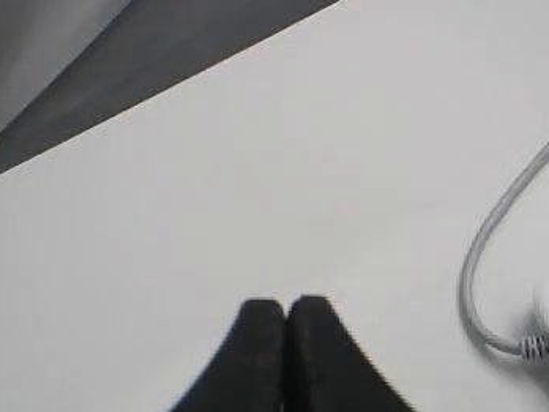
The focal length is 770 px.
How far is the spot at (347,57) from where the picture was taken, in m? 0.641
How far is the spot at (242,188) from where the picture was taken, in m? 0.594
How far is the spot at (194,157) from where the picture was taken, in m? 0.627
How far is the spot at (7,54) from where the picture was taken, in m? 0.858
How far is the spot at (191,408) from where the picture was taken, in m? 0.084
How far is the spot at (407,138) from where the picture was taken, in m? 0.574
